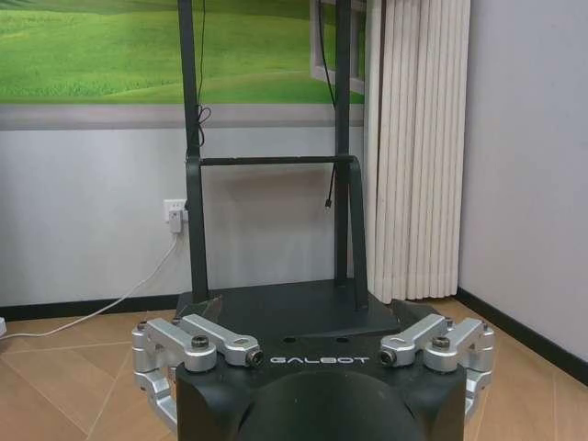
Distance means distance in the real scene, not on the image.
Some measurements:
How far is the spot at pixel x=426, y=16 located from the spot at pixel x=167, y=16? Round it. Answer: 89 centimetres
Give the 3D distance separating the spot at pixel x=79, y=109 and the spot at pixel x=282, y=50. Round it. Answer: 74 centimetres
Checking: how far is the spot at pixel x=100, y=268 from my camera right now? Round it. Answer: 136 centimetres
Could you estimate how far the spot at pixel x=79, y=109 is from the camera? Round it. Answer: 124 centimetres
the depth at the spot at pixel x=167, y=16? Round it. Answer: 122 centimetres
